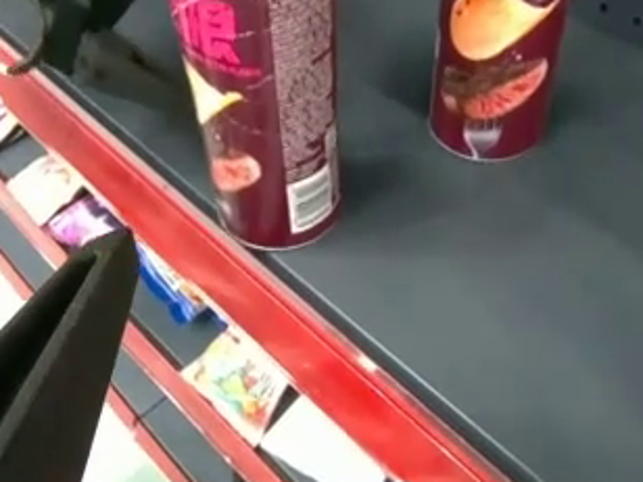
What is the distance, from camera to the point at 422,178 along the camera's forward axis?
0.38 m

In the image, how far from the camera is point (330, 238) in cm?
35.5

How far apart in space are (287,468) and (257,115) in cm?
53.6

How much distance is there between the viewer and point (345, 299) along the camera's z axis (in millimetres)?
328

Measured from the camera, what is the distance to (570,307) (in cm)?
31.4

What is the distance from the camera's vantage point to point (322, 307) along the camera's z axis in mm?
327

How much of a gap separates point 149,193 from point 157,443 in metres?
0.88

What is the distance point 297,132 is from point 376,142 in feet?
0.46

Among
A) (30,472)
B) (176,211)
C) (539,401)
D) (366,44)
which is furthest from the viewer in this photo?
(366,44)

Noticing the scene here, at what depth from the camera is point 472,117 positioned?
14.25 inches

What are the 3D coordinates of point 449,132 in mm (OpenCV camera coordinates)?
(71, -59, 380)

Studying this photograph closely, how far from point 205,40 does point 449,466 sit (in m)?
0.19

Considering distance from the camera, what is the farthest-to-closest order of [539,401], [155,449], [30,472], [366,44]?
[155,449] → [366,44] → [539,401] → [30,472]

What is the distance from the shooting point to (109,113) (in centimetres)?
43.4

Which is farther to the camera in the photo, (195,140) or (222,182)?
(195,140)

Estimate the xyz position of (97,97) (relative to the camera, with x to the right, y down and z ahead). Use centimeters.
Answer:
(-14.2, -9.1, 44.6)

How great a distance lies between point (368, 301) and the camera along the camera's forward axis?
326mm

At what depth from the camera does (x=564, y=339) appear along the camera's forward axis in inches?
11.92

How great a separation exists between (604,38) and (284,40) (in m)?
0.30

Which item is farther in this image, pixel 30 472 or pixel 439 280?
pixel 439 280

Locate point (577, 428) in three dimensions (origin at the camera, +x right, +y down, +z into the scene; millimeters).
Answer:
(105, 77, 274)

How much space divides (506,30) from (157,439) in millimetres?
1027

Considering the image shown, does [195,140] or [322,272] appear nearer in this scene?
[322,272]
